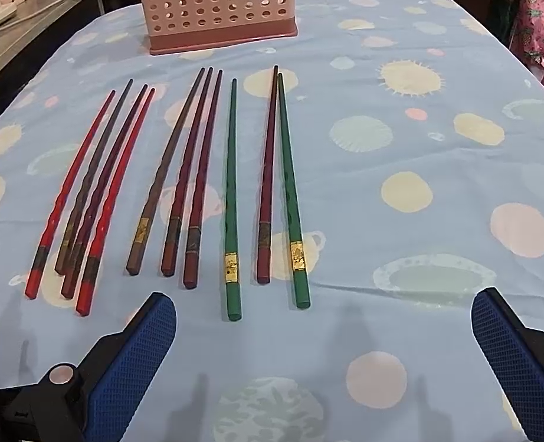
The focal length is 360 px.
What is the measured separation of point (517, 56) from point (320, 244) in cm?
98.9

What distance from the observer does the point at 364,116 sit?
288 millimetres

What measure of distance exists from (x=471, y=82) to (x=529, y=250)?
20.8 centimetres

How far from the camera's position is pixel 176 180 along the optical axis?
0.261 meters

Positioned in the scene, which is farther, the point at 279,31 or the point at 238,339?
the point at 279,31

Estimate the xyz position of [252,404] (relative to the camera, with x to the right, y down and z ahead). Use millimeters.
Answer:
(-12, 88, 160)

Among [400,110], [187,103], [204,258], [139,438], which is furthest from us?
[187,103]

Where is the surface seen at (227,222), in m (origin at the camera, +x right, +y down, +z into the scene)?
(-0.028, 0.001, 0.228)

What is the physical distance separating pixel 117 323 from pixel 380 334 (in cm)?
14.6

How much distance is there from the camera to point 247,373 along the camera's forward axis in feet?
0.560

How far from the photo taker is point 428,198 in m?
0.228

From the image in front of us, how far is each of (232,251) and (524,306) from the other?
0.574 feet

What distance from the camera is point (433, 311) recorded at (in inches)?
7.06

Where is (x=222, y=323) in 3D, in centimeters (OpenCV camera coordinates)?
(-2.8, 5.5, 19.0)

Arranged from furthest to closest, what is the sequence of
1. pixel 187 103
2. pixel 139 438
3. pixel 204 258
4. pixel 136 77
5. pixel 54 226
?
pixel 136 77, pixel 187 103, pixel 54 226, pixel 204 258, pixel 139 438

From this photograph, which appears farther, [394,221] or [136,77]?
[136,77]

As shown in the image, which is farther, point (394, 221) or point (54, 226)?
point (54, 226)

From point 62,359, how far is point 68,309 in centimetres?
3.3

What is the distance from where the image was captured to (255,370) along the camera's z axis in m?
0.171

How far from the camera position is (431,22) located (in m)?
0.421

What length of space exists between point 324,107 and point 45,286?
0.261m

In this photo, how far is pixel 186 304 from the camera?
19.9 centimetres

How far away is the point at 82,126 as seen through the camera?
1.056ft
